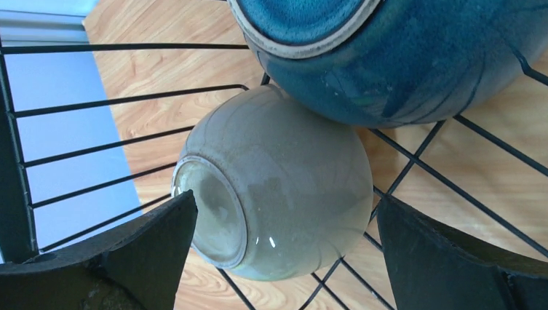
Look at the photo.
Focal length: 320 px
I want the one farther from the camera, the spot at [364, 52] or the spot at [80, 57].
the spot at [80, 57]
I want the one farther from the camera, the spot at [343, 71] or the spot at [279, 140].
the spot at [279, 140]
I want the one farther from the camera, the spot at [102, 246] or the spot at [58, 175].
the spot at [58, 175]
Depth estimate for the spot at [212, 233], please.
15.3 centimetres
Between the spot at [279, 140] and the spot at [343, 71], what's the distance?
5.6 centimetres
